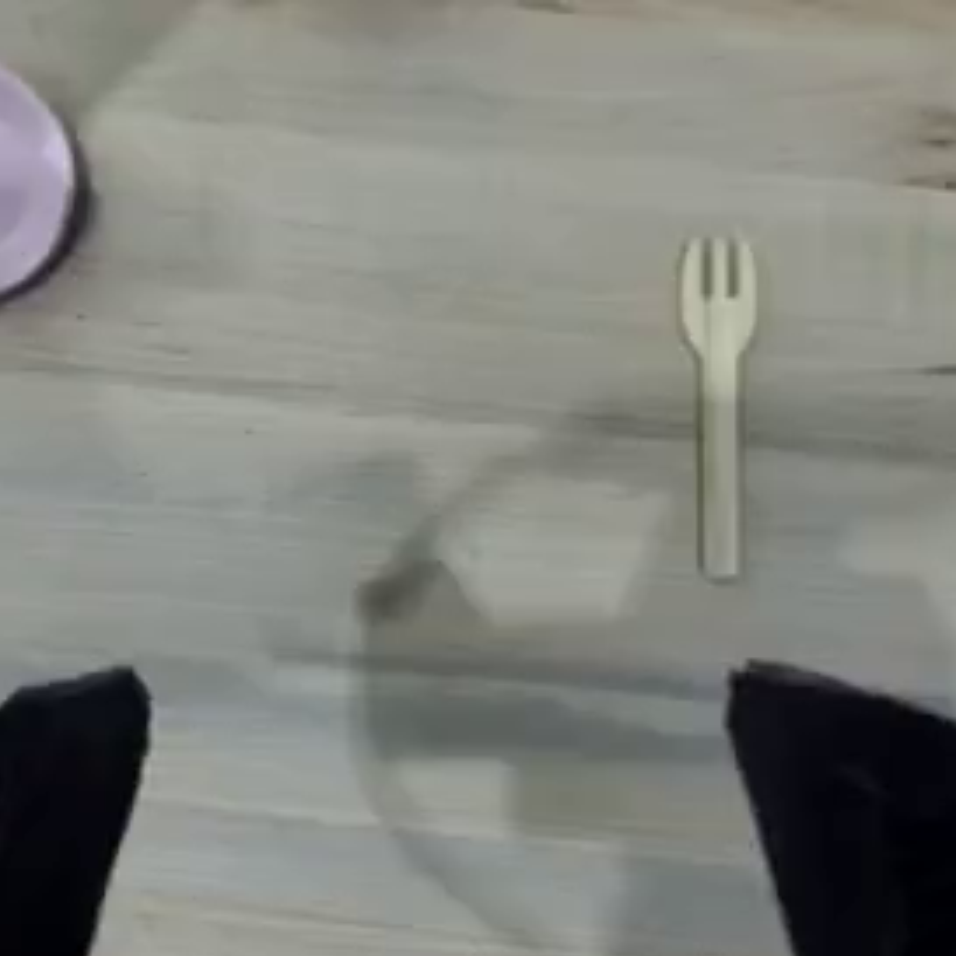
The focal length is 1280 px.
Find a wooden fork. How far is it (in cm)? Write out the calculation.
Pixel: (719, 260)
Edges: (717, 239), (717, 579)
Size in the image = 579 - 239 = 340 px
True size ~ 11.4 cm
Distance from the camera = focal length * true size / size in the image = 1280 * 11.4 / 340 = 42.9 cm
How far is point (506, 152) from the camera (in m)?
0.429
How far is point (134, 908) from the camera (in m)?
0.461
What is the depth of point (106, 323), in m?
0.440
